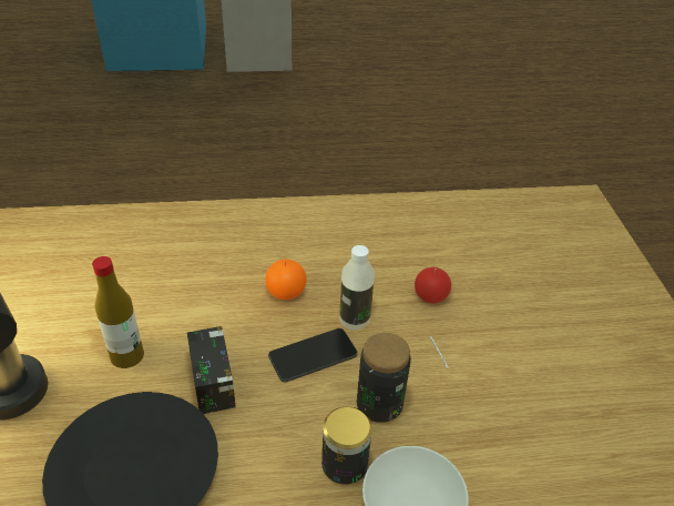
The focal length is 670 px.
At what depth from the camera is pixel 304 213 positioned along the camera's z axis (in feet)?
5.107

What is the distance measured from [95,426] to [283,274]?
0.427 metres

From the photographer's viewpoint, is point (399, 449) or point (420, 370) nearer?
point (399, 449)

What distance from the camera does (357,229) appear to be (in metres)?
1.522

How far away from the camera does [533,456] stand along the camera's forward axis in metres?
1.104

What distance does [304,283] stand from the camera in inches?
52.13

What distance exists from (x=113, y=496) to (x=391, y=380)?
460 mm

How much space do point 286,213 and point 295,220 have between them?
32mm

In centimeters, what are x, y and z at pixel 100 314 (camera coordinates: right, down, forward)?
(-39.3, 10.2, 112.0)

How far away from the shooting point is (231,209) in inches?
61.38

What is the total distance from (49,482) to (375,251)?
77.0 cm

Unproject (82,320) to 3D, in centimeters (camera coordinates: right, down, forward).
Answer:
(-48.7, 12.8, 129.1)

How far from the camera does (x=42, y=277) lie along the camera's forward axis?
1372mm

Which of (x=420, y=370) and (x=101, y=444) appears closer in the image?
(x=101, y=444)

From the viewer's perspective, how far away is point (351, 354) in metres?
1.241

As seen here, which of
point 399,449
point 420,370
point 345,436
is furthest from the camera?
point 420,370

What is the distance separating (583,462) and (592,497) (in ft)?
0.204

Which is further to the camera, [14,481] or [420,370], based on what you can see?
[420,370]

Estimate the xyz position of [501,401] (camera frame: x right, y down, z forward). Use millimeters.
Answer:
(291, 261, 1184)

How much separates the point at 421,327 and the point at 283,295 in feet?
0.909

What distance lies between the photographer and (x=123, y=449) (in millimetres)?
1083

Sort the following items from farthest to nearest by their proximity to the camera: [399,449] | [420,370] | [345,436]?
[420,370]
[399,449]
[345,436]

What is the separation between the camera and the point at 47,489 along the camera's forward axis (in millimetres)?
1011
